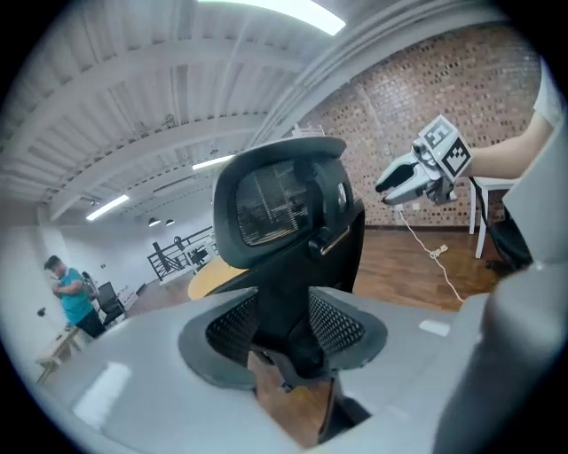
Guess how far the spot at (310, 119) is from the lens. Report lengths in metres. About 2.18 metres.
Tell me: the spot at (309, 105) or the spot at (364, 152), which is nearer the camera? The spot at (364, 152).
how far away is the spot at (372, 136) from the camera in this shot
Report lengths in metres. Estimated at 1.54 metres.
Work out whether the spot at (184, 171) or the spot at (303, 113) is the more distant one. Looks like the spot at (184, 171).
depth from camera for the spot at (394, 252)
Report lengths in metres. About 1.47 metres.
